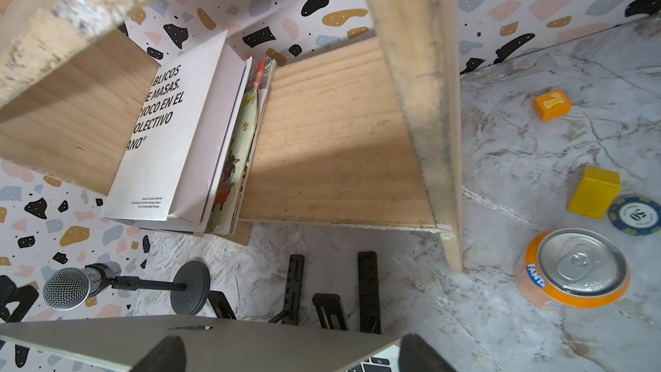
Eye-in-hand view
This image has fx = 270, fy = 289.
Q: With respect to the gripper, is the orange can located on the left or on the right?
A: right
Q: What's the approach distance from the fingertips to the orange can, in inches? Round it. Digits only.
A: 5
